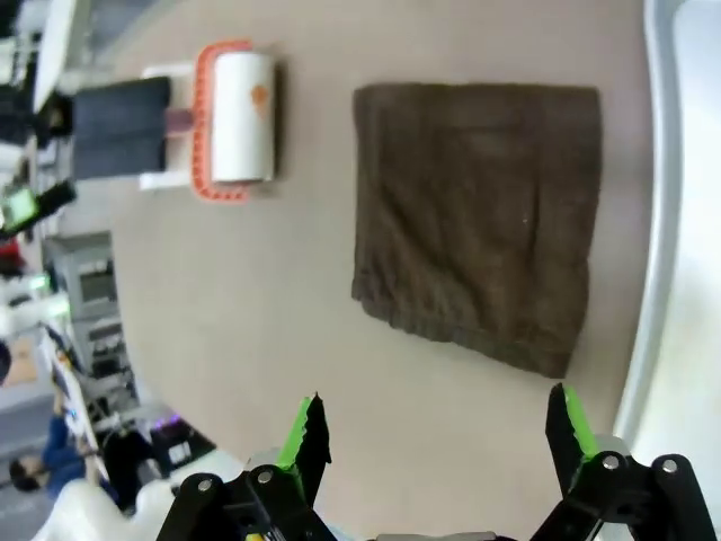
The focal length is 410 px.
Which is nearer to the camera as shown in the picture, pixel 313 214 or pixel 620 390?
pixel 620 390

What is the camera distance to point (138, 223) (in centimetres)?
55.3

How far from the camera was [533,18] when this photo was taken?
0.187 metres

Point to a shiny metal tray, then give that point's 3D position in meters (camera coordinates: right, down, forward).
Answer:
(682, 224), at (0.167, -0.029, 0.160)

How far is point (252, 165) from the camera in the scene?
0.306 metres

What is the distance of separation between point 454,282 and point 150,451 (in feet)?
7.824

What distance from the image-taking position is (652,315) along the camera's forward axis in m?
0.160

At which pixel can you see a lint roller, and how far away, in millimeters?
(237, 117), 291 millimeters

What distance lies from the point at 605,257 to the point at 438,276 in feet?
0.331

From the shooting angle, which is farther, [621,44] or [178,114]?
[178,114]

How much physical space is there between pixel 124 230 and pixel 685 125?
2.303 feet

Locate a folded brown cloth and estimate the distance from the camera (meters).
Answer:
(479, 215), 0.229 meters

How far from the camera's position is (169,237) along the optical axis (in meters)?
0.487

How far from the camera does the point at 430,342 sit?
0.893 ft

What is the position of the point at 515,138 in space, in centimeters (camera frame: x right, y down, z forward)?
(9.0, -8.0, 20.7)

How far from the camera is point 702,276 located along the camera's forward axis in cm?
15.7

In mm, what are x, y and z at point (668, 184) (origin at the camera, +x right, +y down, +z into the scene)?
(149, -47, 150)

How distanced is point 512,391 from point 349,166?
0.624ft

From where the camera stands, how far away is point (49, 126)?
1354 millimetres

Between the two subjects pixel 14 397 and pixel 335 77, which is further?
pixel 14 397
